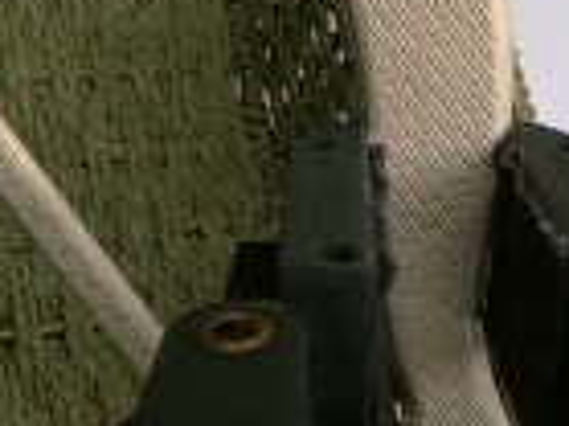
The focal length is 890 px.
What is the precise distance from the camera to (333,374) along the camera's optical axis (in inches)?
3.06

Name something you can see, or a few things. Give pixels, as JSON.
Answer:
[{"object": "shoulder", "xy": [440, 120]}, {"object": "white hanger", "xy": [440, 178]}]

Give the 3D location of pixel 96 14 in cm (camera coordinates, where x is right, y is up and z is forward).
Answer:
(-5.5, 5.9, 26.9)

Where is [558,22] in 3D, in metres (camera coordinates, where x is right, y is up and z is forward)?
(0.110, 0.076, 0.346)

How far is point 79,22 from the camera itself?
0.875 feet

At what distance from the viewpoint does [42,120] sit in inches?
9.97

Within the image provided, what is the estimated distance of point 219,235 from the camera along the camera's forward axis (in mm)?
260

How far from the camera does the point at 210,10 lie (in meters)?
0.284

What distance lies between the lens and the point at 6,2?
0.857 ft

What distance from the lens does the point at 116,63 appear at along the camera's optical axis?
0.876 feet

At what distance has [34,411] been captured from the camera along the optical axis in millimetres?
227
